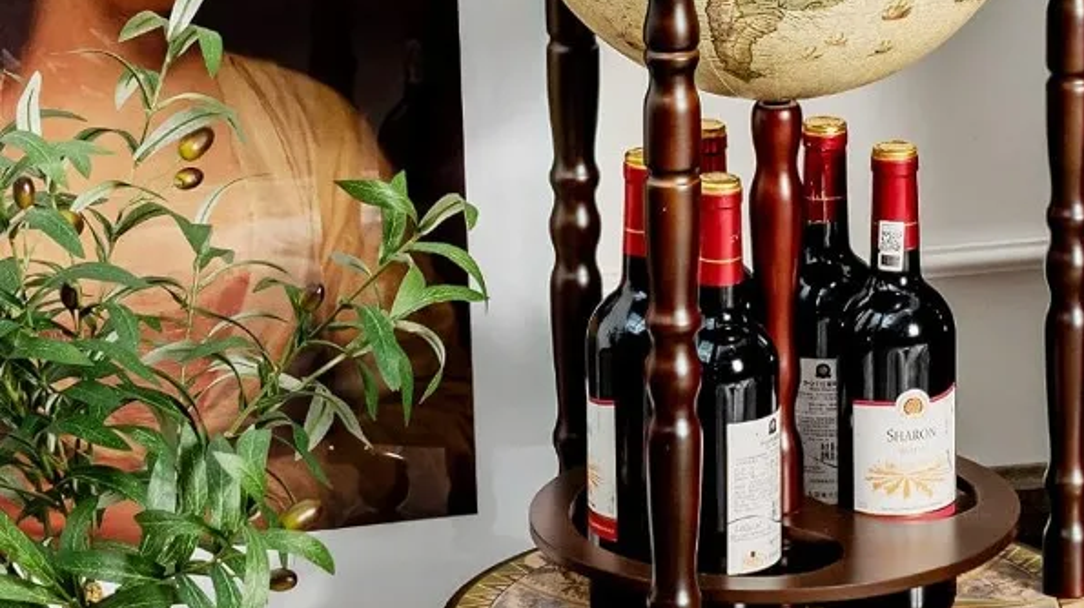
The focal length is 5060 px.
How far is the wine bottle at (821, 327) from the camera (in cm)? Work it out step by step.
Opposite edges: (838, 118), (826, 504)
Actual size ≈ 31.7 cm
Size in pixels = √((838 − 826)² + (504 − 118)²) = 386 px
Distance = focal length × actual size ÷ size in pixels = 5060 × 31.7 ÷ 386 = 415.5 cm
